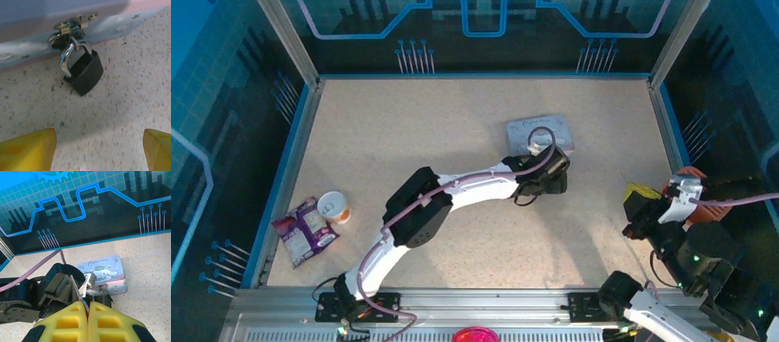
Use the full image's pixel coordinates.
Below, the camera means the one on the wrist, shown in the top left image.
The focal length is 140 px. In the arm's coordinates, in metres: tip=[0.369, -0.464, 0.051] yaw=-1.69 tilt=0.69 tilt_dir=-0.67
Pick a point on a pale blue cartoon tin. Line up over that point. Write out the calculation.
Pale blue cartoon tin: pixel (26, 21)
Spot straight below the gripper: (84, 126)
Error right in the image: about -0.043 m
Error up in the image: about 0.051 m
Image right, in the arm's axes = (cos(yaw), sin(yaw)) = (cos(-1.69), sin(-1.69)) = (-0.119, -0.993)
Image up, in the arm's axes = (-sin(yaw), cos(yaw)) = (0.993, -0.119)
Move = error right * image right + error up * image up = -0.043 * (-0.119, -0.993) + 0.051 * (0.993, -0.119) = (0.056, 0.037) m
Goal = tip + move = (0.369, -0.464) + (0.056, 0.037) = (0.425, -0.427) m
Distance to move = sqrt(0.056^2 + 0.037^2) = 0.067 m
Lined up before moving (within 0.02 m)? 0.067 >= 0.02, so no
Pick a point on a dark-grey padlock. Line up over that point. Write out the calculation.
Dark-grey padlock: pixel (86, 71)
Spot straight below the gripper: (84, 126)
Error right in the image: about -0.006 m
Error up in the image: about 0.046 m
Image right, in the arm's axes = (cos(yaw), sin(yaw)) = (cos(-1.69), sin(-1.69)) = (-0.119, -0.993)
Image up, in the arm's axes = (-sin(yaw), cos(yaw)) = (0.993, -0.119)
Move = error right * image right + error up * image up = -0.006 * (-0.119, -0.993) + 0.046 * (0.993, -0.119) = (0.046, 0.000) m
Goal = tip + move = (0.369, -0.464) + (0.046, 0.000) = (0.415, -0.464) m
Distance to move = sqrt(0.046^2 + 0.000^2) = 0.046 m
Lined up before moving (within 0.02 m)? 0.046 >= 0.02, so no
